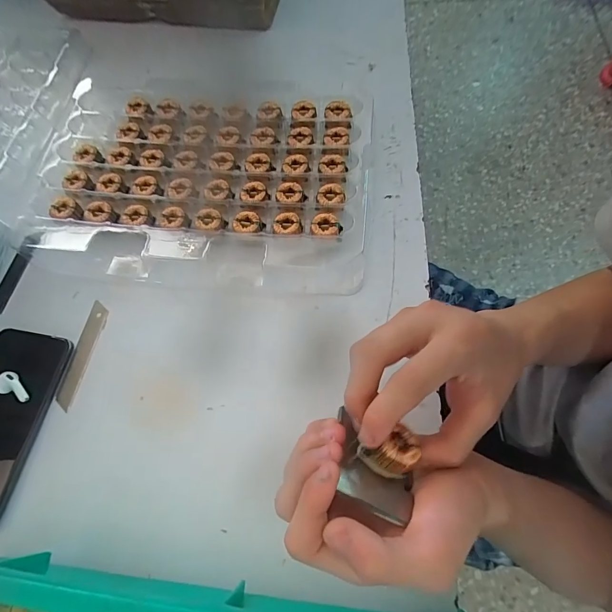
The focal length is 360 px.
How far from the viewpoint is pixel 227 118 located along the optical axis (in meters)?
0.40

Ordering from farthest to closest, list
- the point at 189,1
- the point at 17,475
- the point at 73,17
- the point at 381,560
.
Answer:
the point at 73,17
the point at 189,1
the point at 17,475
the point at 381,560

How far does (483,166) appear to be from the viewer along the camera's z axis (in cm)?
119.0

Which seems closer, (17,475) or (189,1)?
(17,475)

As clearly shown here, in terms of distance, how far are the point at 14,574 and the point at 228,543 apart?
129mm

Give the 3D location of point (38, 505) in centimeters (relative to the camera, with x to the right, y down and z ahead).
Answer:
(-21.4, 16.0, 29.0)

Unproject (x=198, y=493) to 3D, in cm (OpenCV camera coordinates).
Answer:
(-8.6, 15.0, 28.9)

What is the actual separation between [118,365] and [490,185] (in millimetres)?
1219

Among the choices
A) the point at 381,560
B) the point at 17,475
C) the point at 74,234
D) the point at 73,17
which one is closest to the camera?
the point at 381,560

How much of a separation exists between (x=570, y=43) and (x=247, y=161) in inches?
58.76

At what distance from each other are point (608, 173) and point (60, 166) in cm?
145.1

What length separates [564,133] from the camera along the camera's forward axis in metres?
1.19

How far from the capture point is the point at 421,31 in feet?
4.02

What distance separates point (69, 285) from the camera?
14.23 inches

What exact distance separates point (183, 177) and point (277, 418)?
0.848 ft

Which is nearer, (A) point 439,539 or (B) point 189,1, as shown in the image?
(A) point 439,539

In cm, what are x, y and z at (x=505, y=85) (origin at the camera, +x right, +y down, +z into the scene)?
(68.2, -75.3, 123.8)

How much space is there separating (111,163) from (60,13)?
30.4cm

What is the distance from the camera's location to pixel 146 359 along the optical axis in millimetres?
328

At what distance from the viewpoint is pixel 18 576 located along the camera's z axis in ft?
0.69

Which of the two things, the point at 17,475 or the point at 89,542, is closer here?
the point at 89,542

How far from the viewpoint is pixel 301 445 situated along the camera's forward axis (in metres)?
0.21

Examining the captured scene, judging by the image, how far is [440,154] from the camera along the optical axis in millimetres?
1216
